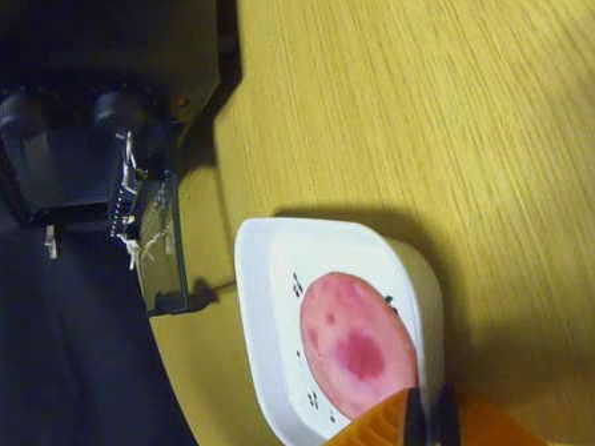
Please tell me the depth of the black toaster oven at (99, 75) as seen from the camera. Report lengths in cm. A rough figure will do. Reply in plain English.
22 centimeters.

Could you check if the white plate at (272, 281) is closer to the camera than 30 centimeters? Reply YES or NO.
YES.

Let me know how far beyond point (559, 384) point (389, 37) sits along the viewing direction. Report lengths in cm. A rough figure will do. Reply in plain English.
4 centimeters.

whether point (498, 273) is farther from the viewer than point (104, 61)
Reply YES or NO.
NO.

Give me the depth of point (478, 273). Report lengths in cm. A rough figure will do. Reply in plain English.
It's 13 centimeters away.

